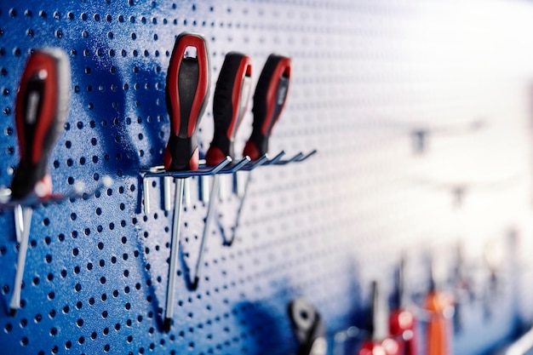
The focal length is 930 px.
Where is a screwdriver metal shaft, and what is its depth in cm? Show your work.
Location: (174, 250)
Edges: (167, 330), (180, 179)
Apparent span = √((180 − 167)² + (330 − 179)²) = 152 px
Actual span ≈ 11.8 cm
Depth = focal length × actual span / apparent span = 930 × 11.8 / 152 = 72.2 cm
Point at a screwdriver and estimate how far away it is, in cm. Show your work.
Location: (184, 129)
Edges: (166, 329), (191, 35)
Apparent span = √((191 − 166)² + (329 − 35)²) = 295 px
Actual span ≈ 21.1 cm
Depth = focal length × actual span / apparent span = 930 × 21.1 / 295 = 66.5 cm
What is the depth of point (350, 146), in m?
0.959
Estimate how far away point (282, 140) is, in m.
0.872
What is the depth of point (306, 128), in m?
0.900
